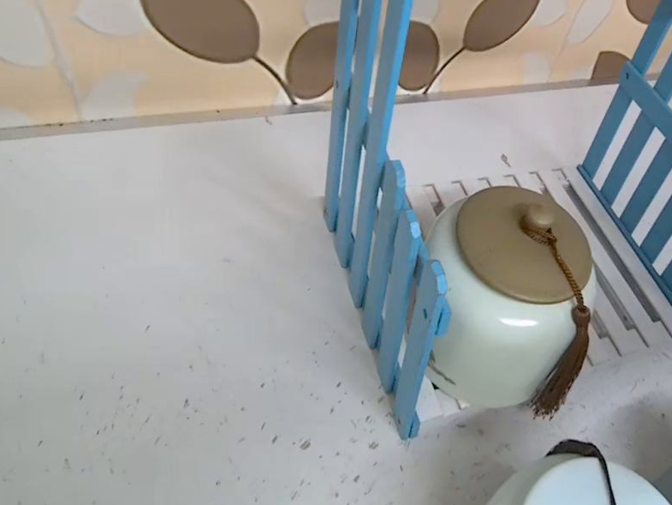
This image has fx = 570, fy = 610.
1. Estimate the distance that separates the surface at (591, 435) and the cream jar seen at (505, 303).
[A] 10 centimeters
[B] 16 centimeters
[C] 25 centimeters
B
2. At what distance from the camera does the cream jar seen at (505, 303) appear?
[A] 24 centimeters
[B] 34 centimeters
B
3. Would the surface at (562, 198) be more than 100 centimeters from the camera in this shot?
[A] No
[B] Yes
A
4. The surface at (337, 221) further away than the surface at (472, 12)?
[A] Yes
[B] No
B
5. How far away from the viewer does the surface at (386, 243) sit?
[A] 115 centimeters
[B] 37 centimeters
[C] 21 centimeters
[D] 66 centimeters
B
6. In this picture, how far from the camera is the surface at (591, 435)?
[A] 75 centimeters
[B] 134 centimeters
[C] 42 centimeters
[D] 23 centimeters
C
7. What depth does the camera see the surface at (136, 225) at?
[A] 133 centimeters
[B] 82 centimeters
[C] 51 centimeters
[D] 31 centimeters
C
